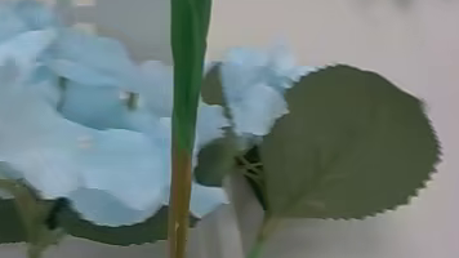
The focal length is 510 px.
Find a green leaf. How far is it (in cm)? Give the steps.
Location: (338, 141)
Endpoints: (263, 142), (437, 142)
Span in the image = 437 - 263 = 174 px
True span ≈ 8.8 cm
Depth = focal length × true span / span in the image = 510 × 8.8 / 174 = 25.8 cm
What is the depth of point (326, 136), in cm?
26.6
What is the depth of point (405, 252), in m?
0.361
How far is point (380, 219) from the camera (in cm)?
36.9
